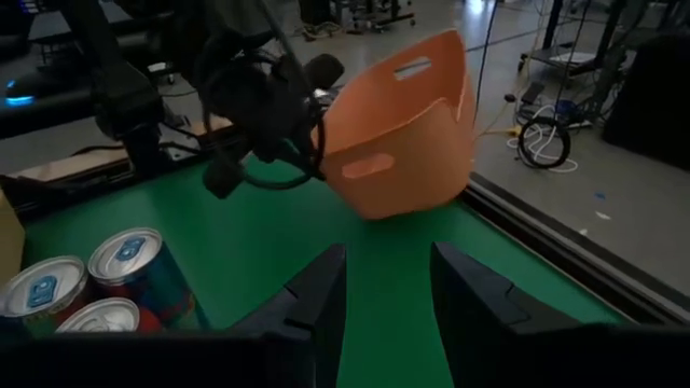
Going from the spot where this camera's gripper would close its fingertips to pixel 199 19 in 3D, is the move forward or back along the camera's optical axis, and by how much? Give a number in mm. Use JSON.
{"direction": "forward", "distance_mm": 162}

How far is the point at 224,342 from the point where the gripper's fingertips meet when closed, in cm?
7.7

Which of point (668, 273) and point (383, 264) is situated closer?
point (383, 264)

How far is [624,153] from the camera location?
2.02m

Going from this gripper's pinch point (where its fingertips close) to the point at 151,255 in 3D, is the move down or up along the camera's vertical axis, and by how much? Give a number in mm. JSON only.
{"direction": "down", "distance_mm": 28}

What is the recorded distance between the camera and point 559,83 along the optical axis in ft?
9.05

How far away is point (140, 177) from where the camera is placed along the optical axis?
22.97 inches

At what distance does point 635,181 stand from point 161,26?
88.76 inches

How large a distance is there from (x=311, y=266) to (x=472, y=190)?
44.4 centimetres

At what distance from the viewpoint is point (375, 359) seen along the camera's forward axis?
0.33 m

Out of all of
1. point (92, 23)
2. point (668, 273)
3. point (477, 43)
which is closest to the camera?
point (92, 23)

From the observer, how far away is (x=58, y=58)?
0.79 metres

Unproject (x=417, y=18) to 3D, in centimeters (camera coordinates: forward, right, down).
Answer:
(459.0, 92.3, -233.8)

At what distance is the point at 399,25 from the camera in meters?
4.36

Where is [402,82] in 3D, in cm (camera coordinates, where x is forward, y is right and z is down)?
(48.7, 7.7, -15.8)

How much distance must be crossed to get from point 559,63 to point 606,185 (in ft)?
4.68

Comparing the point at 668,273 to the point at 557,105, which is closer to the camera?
the point at 668,273

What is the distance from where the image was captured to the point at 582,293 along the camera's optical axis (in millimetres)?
366

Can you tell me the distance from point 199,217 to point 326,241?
0.636 ft

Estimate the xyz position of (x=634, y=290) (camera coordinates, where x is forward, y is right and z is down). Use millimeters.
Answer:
(356, 295, 97)

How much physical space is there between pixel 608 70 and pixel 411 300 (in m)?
2.79

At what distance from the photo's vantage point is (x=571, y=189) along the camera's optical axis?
180.4 cm

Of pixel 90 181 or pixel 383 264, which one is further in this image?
pixel 90 181

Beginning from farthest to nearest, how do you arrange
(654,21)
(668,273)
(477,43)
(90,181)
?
(477,43), (654,21), (668,273), (90,181)

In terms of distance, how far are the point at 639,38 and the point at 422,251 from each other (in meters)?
2.50

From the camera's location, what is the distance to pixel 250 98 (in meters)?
0.32

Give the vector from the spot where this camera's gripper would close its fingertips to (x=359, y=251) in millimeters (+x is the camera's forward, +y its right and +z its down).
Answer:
(323, 4, 50)
